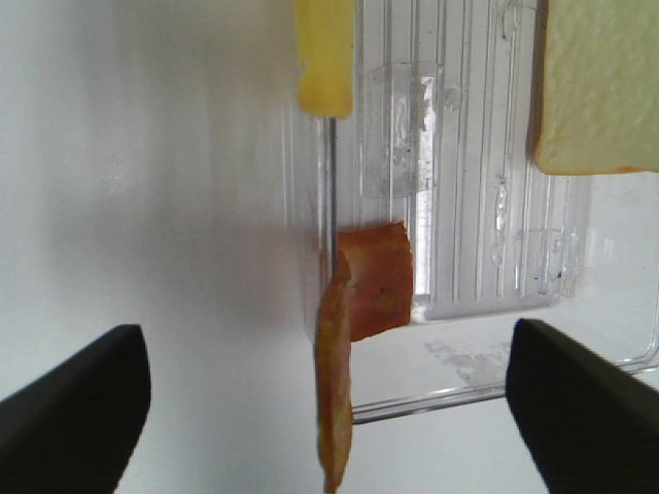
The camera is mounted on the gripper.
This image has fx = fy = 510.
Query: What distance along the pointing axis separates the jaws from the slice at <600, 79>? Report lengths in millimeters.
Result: About 84 mm.
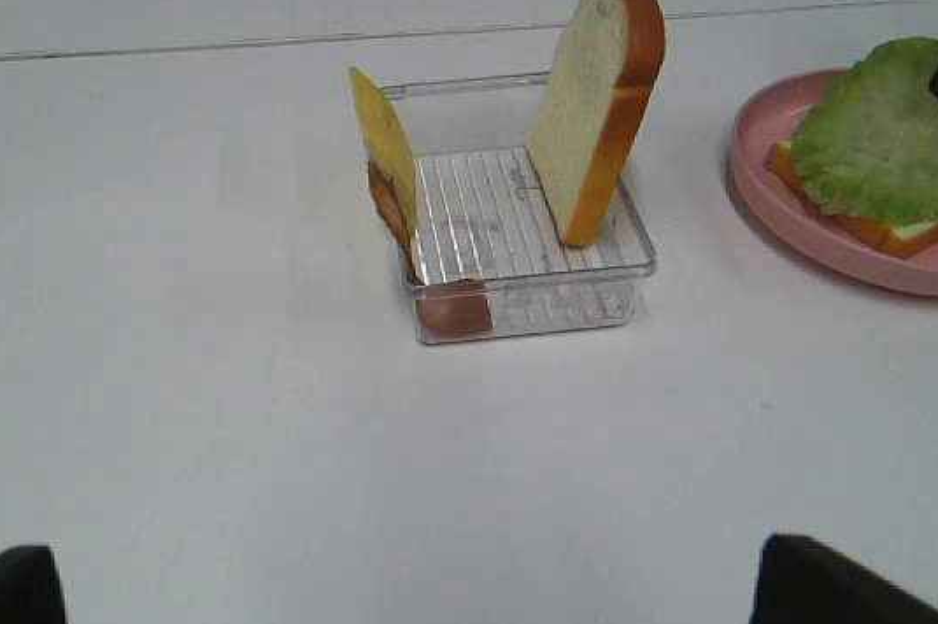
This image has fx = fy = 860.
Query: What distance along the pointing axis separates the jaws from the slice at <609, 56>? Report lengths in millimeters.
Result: About 391 mm.
